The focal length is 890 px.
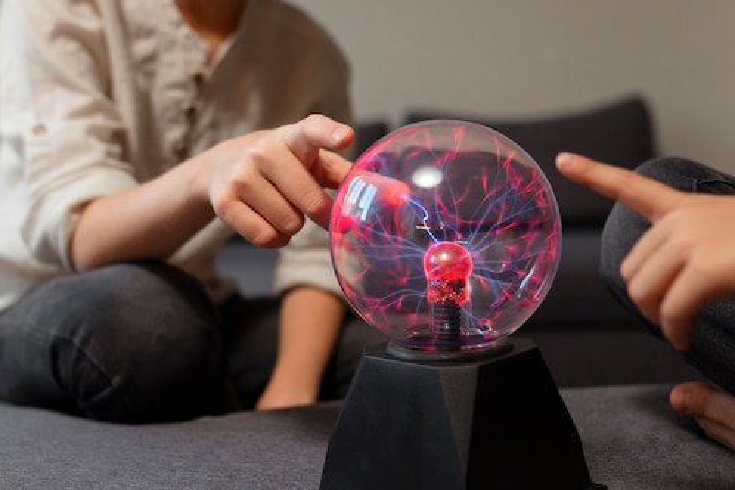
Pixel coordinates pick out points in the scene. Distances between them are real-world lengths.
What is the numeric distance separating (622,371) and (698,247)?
1.03m

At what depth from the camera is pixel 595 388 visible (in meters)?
1.09

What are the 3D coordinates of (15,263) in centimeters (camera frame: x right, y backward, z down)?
(-49, -126, 3)

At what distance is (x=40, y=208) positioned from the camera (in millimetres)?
1101

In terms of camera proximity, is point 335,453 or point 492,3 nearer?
point 335,453

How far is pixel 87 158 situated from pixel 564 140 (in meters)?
1.84

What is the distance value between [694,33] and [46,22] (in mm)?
2447

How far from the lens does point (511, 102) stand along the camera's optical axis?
10.1ft

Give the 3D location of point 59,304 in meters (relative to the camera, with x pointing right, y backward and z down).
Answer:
(-0.36, -1.05, 0.07)

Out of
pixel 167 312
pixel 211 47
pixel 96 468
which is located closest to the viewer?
pixel 96 468

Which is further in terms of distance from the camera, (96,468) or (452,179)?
(96,468)

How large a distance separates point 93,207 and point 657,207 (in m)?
0.69

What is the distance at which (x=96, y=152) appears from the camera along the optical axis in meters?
1.12

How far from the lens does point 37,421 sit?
102 cm

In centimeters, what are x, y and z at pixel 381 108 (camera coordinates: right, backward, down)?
(5, -306, -47)

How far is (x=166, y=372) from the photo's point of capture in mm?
1023

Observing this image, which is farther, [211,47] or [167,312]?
[211,47]

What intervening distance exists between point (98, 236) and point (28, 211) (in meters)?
0.12

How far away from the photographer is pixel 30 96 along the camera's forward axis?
45.9 inches

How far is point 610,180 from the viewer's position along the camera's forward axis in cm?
60

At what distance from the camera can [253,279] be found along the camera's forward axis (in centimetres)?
215

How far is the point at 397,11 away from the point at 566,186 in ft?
2.86

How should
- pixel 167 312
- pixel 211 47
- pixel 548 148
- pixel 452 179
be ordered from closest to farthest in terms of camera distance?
pixel 452 179 → pixel 167 312 → pixel 211 47 → pixel 548 148
